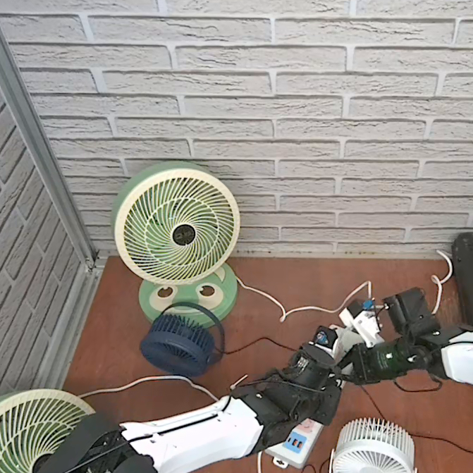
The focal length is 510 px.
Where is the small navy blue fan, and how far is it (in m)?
(172, 345), 0.922 m
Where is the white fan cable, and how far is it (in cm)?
(117, 383), 101.0 cm
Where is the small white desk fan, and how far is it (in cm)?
(374, 457), 78.7 cm
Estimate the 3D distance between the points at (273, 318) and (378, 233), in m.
0.34
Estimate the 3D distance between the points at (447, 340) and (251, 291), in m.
0.55
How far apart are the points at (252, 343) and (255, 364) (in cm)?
4.3
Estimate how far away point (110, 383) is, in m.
1.01
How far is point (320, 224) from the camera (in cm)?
119.7
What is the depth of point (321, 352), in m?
0.73
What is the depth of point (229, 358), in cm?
105.5
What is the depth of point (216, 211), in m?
0.95
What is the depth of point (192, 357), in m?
0.94
